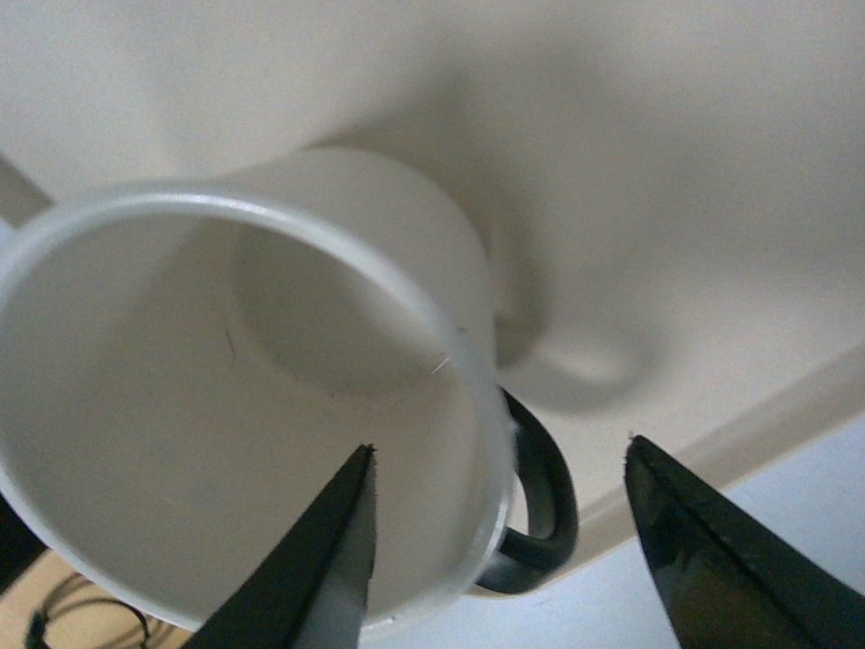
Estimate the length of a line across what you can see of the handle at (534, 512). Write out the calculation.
True size ~ 3.6 cm
Edges: (523, 592), (546, 430)
Apparent size = sqrt((546 - 523)**2 + (592 - 430)**2) = 164 px
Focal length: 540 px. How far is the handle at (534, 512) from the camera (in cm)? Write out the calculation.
Distance from the camera = focal length * true size / apparent size = 540 * 3.6 / 164 = 11.9 cm
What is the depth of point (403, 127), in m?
0.149
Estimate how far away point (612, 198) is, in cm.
15.0
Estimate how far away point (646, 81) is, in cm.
13.8
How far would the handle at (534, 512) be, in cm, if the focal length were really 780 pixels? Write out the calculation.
Distance from the camera = focal length * true size / apparent size = 780 * 3.6 / 164 = 17.1 cm
